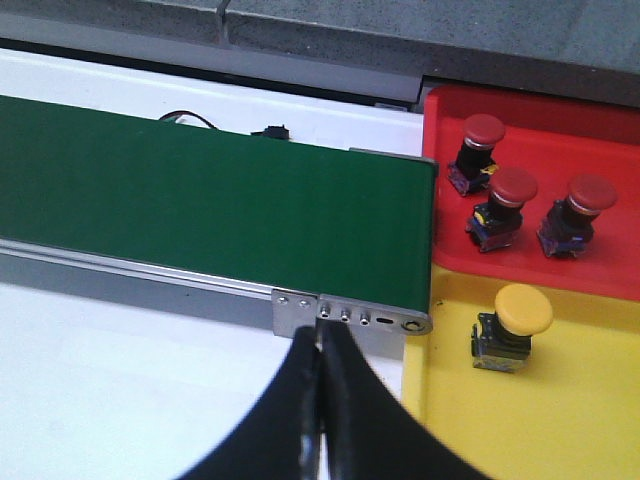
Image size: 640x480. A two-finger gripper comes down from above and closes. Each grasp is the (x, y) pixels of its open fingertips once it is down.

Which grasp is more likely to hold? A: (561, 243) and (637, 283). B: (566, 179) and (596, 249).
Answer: B

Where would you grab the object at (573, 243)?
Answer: [[544, 212], [610, 214]]

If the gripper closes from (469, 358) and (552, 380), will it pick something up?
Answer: No

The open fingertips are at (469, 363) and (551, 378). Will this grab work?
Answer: No

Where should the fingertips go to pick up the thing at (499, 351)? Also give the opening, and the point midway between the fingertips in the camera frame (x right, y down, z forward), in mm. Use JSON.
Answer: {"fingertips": [[456, 295], [565, 364]], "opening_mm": 84, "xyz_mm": [138, 71, 356]}

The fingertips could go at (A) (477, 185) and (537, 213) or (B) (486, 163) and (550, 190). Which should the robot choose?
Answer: A

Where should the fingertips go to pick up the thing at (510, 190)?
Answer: [[469, 192], [537, 221]]

